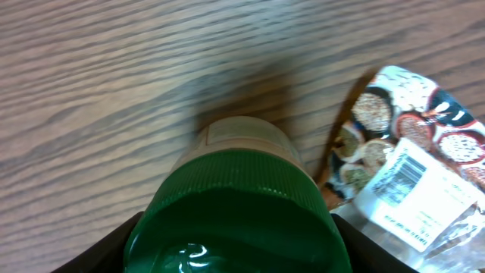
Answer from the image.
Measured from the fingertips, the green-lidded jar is 0.034 m away.
